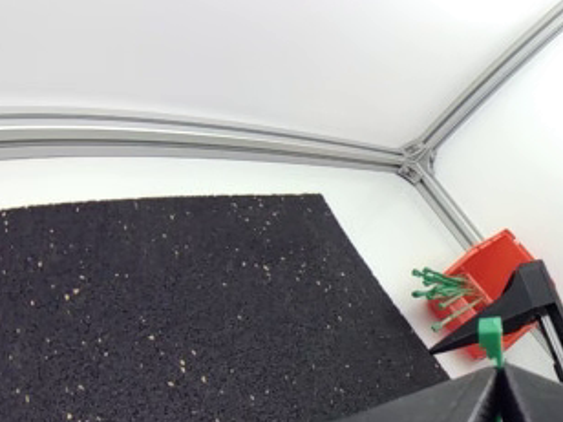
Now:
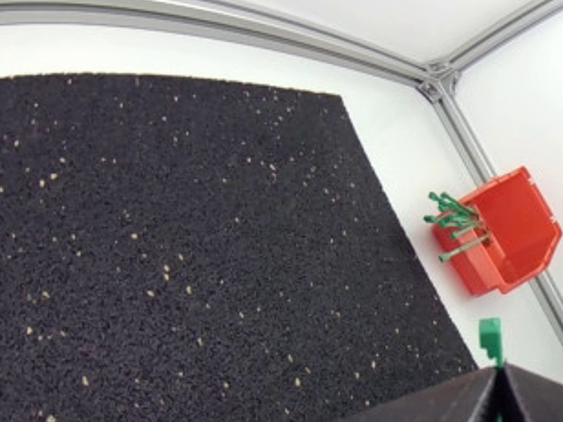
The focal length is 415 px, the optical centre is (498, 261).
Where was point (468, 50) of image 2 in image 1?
[439, 126]
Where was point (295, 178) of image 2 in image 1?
[288, 274]
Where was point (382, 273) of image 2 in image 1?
[380, 349]
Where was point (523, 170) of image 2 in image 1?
[507, 233]
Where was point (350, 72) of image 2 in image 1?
[328, 169]
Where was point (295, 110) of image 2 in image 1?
[280, 213]
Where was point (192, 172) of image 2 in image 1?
[195, 280]
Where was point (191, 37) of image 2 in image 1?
[177, 159]
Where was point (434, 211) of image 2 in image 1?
[419, 286]
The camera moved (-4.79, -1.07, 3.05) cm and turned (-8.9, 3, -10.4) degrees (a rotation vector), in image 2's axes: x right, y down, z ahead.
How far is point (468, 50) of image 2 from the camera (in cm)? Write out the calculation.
Same point in image 1: (439, 126)
Lens distortion: too large to triangulate
Estimated depth ≈ 79.4 cm
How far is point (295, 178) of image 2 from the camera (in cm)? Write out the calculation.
Same point in image 1: (288, 274)
Lens distortion: too large to triangulate
Estimated depth ≈ 38.0 cm
